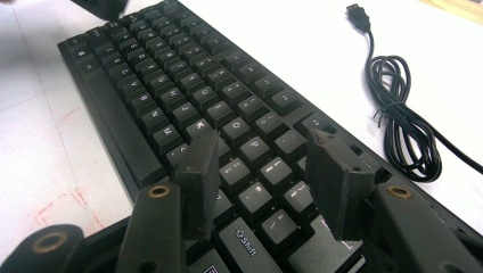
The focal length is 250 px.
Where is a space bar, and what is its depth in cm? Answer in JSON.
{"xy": [148, 172], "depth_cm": 14.3}
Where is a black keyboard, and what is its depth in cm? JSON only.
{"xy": [171, 84], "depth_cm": 18.5}
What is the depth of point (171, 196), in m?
0.07
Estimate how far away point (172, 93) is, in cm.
17.7
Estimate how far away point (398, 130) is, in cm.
17.2
